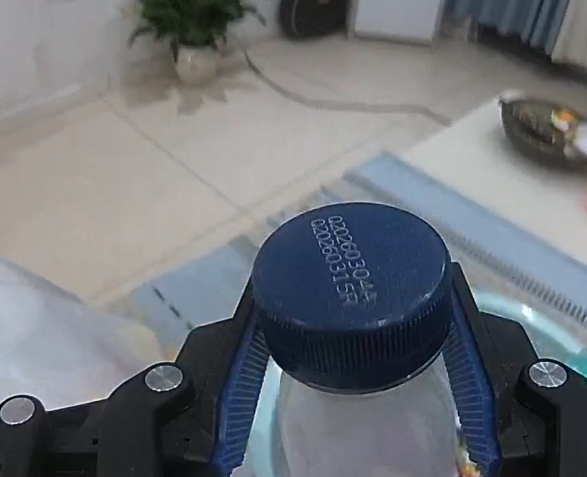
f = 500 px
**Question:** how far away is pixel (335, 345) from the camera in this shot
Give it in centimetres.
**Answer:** 9.1

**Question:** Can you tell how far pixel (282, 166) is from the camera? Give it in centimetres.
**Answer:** 158.3

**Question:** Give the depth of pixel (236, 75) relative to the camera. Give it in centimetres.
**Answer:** 202.3

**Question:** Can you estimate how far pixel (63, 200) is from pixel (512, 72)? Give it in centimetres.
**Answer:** 219.2

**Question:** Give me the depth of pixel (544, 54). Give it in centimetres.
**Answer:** 235.8

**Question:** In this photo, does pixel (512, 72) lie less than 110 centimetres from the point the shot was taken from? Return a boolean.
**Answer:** false

